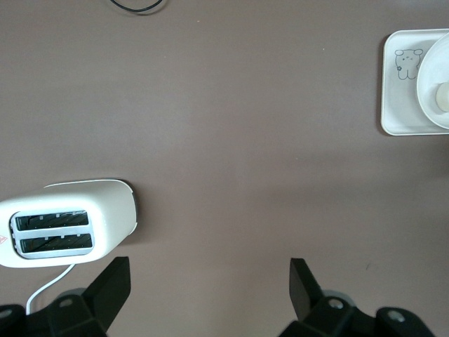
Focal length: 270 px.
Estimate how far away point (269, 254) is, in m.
0.639
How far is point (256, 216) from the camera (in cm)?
62.8
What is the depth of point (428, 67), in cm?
58.1
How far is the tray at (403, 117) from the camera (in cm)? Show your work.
Actual span ≈ 21.9 cm
Edges: (414, 30), (414, 134)
Apparent span = 134 - 30 = 104 px
Depth = focal length * actual span / apparent span = 270 * 21.9 / 104 = 56.9 cm
